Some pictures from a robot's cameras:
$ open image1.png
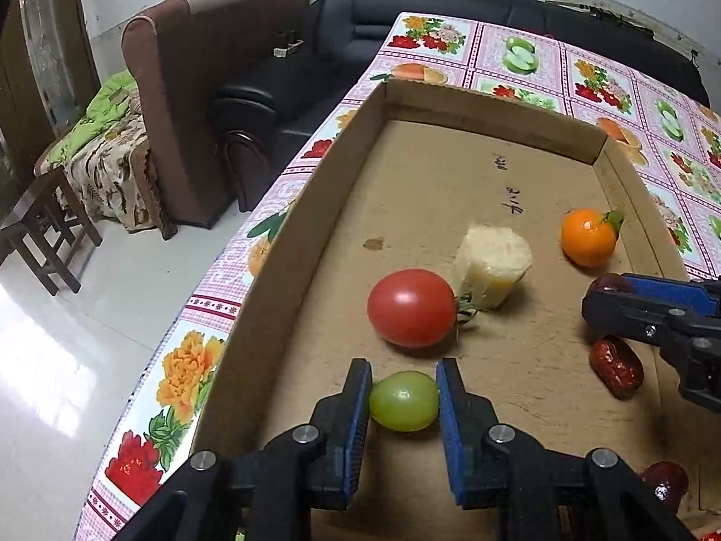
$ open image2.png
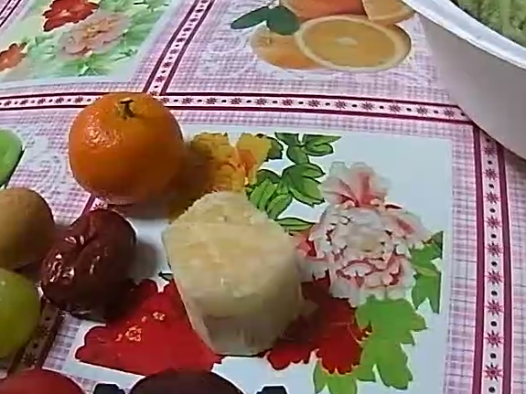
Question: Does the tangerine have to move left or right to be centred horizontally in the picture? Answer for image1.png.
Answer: Left.

